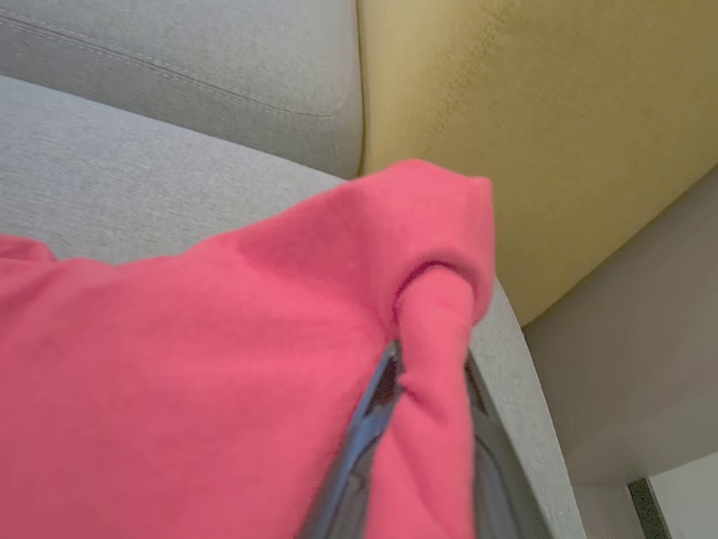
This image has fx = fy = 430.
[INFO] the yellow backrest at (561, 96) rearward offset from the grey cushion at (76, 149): 10.5 cm
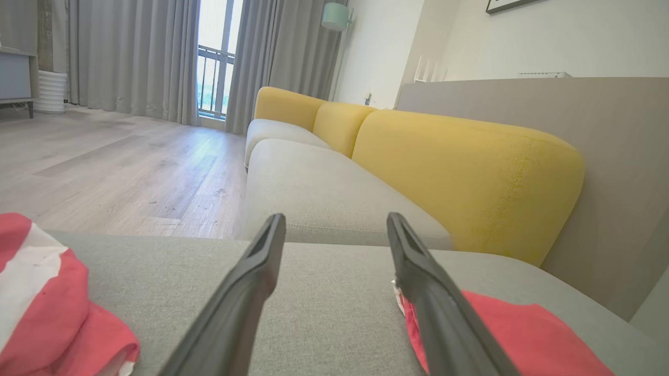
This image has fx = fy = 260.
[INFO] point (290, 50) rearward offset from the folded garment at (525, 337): 307.6 cm
